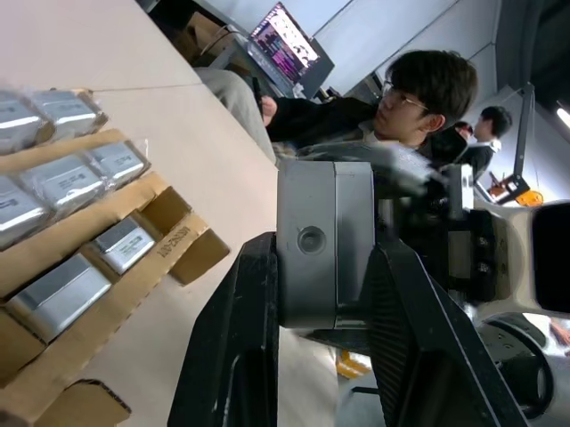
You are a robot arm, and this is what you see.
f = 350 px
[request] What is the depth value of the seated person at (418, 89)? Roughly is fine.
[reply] The camera sees the seated person at (418, 89) at a depth of 90 centimetres.
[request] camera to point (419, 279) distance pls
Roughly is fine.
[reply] The depth at point (419, 279) is 7 centimetres.
